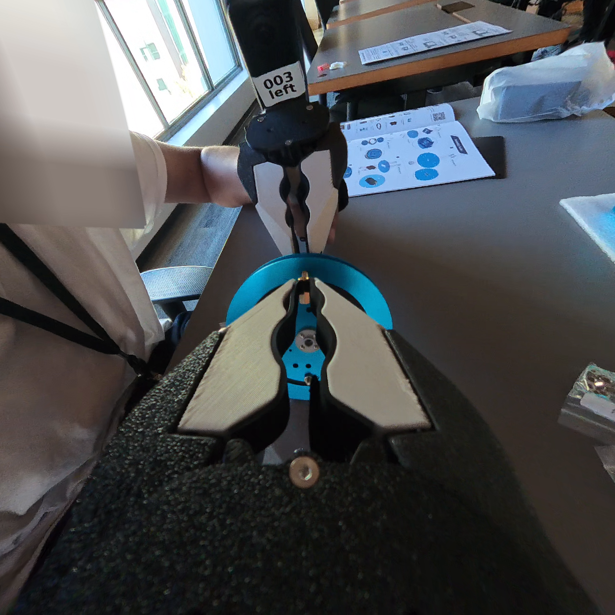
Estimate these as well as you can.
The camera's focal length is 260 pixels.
Please compute the straight-line distance between the surface at (386,27) and the surface at (478,269).
Answer:
1640 millimetres
Please compute the straight-line distance between the surface at (544,407) and the surface at (370,6).
Answer:
2818 millimetres
Please compute the straight-line distance between the surface at (178,222) and the surface at (271,411).
Answer:
2334 millimetres
The surface at (544,407) is how far from the camera?
Answer:
About 184 millimetres.
Now determine: the surface at (178,222) or the surface at (478,269), which is farther from the camera?
Answer:
That would be the surface at (178,222).
Answer this for the image: the surface at (370,6) closer to the camera than the surface at (386,27)?
Answer:
no
Along the camera's optical axis, how much farther is the surface at (479,369) than the surface at (271,411)?
Answer:
Close to 140 millimetres.
